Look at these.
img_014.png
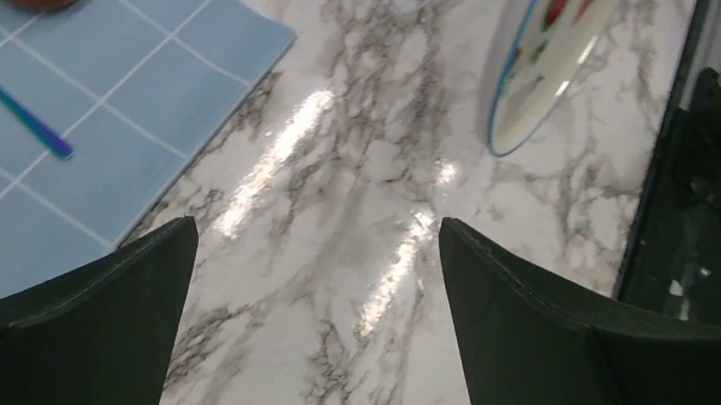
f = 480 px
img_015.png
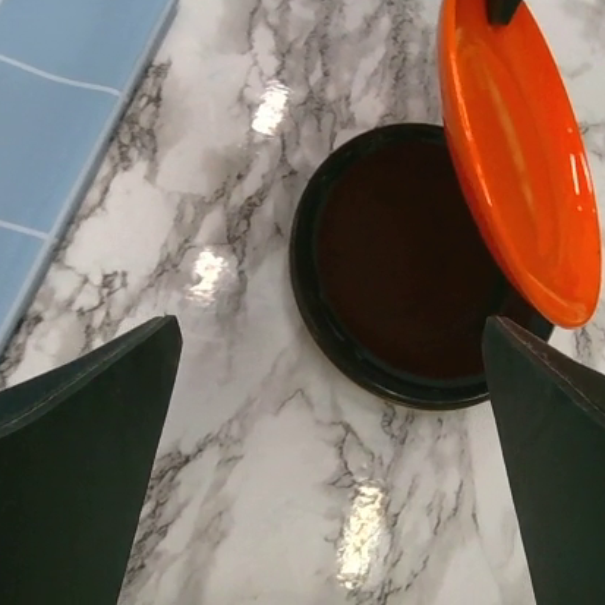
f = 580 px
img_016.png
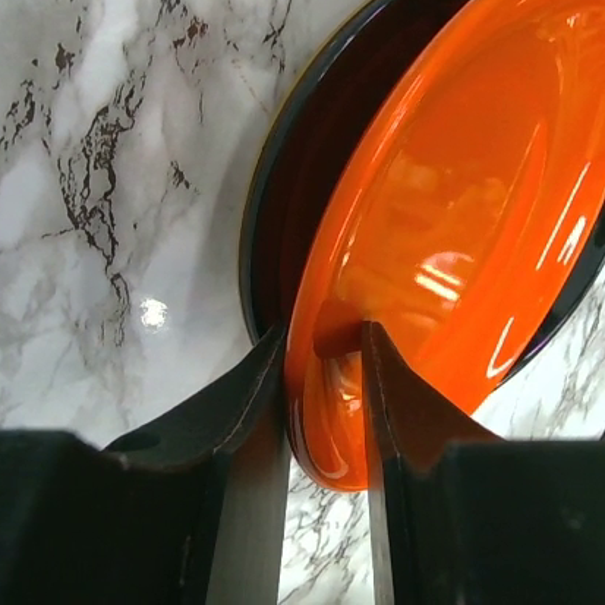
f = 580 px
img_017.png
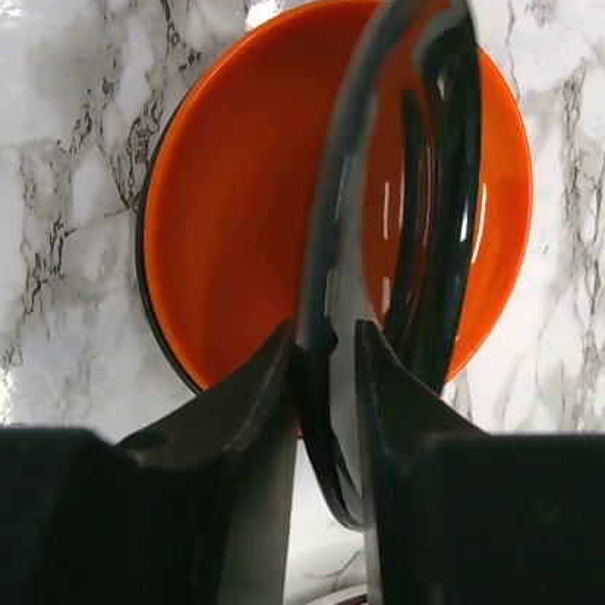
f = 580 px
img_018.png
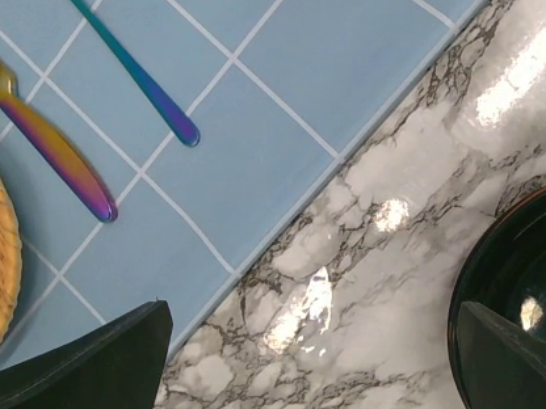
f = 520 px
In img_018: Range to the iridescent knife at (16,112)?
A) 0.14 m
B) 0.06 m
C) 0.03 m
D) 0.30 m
D
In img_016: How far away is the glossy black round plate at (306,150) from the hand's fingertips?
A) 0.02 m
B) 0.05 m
B
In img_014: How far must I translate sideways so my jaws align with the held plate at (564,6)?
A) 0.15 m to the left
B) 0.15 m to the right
B
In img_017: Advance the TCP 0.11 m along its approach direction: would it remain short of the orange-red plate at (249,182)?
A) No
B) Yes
A
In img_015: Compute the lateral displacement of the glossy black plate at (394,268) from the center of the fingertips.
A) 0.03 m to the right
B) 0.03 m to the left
A
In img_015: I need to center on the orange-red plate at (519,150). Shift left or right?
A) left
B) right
B
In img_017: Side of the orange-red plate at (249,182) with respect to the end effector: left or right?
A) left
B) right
A
